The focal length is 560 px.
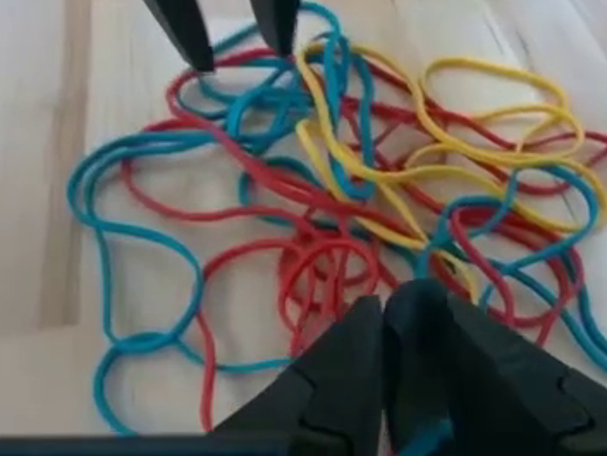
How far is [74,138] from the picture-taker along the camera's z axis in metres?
0.204

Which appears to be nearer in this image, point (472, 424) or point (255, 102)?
point (472, 424)

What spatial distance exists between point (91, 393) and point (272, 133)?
3.97 inches

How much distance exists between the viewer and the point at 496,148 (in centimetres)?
20.6

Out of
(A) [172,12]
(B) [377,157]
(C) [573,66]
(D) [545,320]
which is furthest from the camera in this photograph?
(C) [573,66]

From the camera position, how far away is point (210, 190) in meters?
0.192

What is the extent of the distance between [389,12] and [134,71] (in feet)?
0.373

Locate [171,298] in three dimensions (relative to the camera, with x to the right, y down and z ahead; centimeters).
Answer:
(-3.9, 2.1, 17.1)

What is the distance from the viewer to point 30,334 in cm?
16.4

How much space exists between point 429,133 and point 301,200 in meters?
0.058

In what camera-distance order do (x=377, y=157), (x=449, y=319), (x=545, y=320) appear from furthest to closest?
(x=377, y=157)
(x=545, y=320)
(x=449, y=319)

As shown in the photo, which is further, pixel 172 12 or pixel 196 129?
pixel 196 129

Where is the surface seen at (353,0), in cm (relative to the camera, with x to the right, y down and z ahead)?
(2.3, -10.4, 25.3)

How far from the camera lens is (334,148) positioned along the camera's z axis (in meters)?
0.174

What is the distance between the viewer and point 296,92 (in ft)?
0.685

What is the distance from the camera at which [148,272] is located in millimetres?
175

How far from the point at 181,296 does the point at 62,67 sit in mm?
112

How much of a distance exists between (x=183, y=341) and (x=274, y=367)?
1.07 inches

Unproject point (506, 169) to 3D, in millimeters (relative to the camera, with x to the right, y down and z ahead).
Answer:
(75, -22, 200)

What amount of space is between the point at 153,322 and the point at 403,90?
0.130 meters

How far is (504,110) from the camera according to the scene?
21.4 cm

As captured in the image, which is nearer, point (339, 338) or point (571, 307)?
point (339, 338)

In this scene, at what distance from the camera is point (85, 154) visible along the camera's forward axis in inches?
7.88
